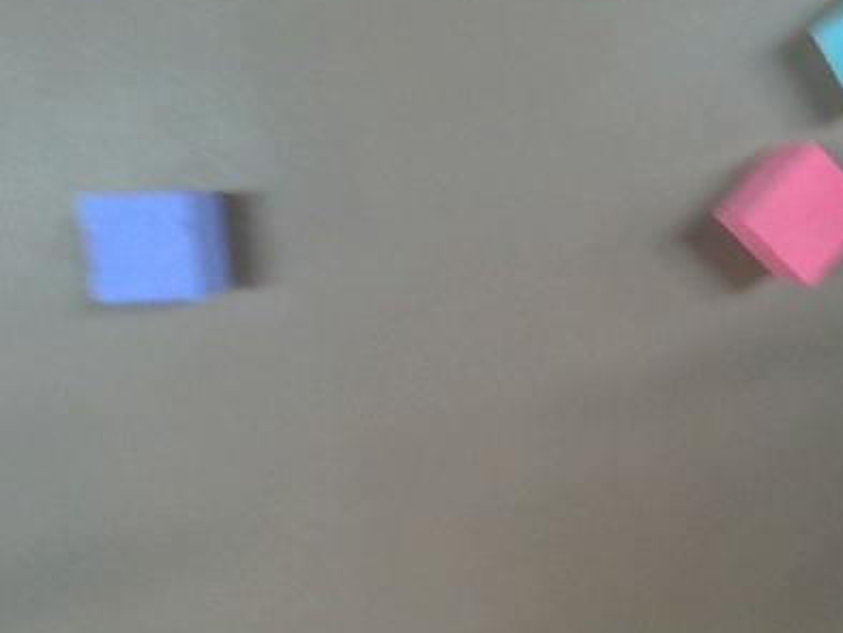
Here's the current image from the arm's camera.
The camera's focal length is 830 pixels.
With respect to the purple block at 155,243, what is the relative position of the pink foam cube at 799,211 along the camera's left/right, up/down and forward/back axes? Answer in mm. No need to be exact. right by 368; up by 24; forward by 26
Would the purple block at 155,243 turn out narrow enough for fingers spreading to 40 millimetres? no
